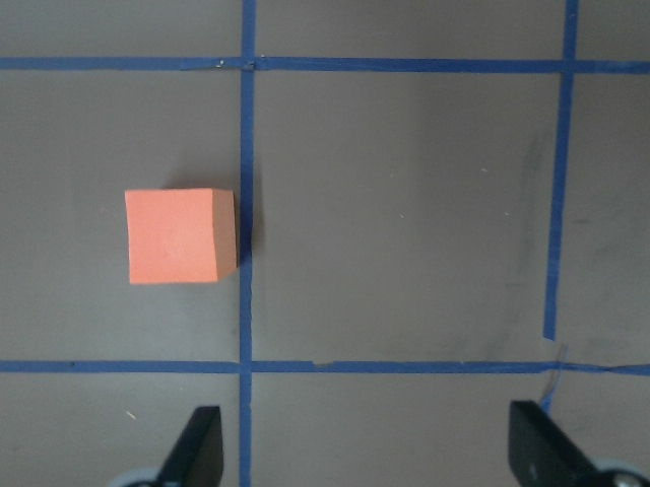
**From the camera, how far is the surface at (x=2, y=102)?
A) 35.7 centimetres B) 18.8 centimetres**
A)

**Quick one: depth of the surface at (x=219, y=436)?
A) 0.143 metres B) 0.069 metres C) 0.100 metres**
A)

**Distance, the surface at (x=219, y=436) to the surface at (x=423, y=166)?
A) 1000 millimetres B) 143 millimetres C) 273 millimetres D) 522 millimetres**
C)

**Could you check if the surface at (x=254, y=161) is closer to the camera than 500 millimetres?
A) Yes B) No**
A)

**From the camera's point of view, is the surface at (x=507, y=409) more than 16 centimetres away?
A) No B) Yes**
B)

